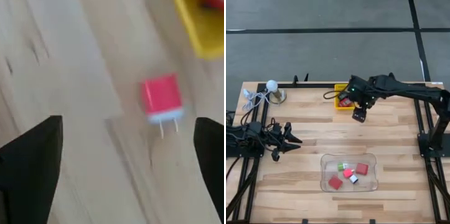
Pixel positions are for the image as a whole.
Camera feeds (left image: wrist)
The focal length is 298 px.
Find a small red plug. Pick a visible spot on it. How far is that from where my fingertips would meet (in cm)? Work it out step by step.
Where the fingertips would meet: at (131, 129), depth ~ 10.9 cm
Small red plug: at (162, 98), depth ~ 24.4 cm
Ahead = object depth - fingertip depth = 24.4 - 10.9 = 13.5 cm
Right of the fingertips ~ 3.8 cm
Down from the fingertips ~ -0.2 cm
Total distance = sqrt(ahead**2 + right**2 + down**2) = sqrt(13.5**2 + 3.8**2 + (-0.2)**2) = 14.0 cm
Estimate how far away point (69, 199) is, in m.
0.279
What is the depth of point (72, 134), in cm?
27.7
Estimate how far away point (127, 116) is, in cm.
27.5
